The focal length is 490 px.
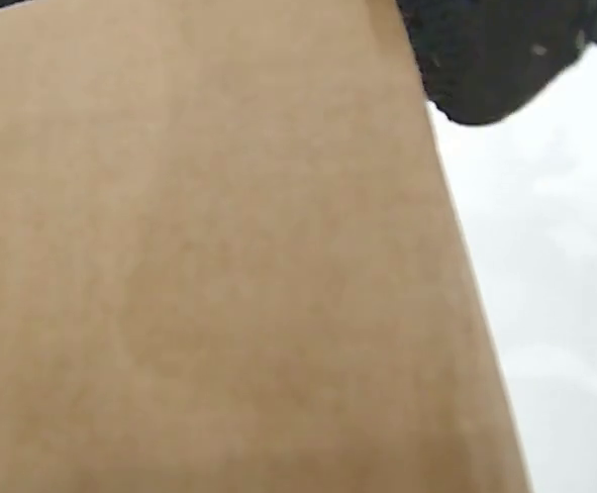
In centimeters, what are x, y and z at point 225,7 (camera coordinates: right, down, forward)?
(-0.9, -3.0, 5.7)

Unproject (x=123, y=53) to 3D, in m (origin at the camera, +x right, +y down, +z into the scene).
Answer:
(-0.023, -0.025, 0.057)

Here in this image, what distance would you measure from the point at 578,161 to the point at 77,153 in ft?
1.10

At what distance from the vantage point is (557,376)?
0.890 feet

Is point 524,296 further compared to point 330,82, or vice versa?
point 524,296

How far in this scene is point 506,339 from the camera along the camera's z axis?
0.934 feet

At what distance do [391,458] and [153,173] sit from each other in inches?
1.41

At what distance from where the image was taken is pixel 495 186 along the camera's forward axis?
1.071 feet

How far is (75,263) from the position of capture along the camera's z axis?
0.05 metres

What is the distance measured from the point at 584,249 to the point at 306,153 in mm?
290

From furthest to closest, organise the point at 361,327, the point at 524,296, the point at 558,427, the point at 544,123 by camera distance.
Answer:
the point at 544,123
the point at 524,296
the point at 558,427
the point at 361,327

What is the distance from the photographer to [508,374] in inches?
10.89

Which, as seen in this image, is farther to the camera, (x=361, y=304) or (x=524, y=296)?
(x=524, y=296)

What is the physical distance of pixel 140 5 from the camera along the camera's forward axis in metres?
0.06

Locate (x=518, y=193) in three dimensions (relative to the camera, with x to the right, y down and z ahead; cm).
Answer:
(13.3, -3.3, 32.0)

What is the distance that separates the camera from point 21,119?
0.06 m

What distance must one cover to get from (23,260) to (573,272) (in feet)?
0.98

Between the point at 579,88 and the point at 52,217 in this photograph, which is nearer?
the point at 52,217

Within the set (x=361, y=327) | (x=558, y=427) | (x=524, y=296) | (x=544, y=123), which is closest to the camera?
(x=361, y=327)

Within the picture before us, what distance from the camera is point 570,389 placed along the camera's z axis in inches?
10.53

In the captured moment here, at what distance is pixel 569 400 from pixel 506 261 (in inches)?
3.00

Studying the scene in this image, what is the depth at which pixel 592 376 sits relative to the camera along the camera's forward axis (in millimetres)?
267

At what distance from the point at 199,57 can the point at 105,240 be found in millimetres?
25
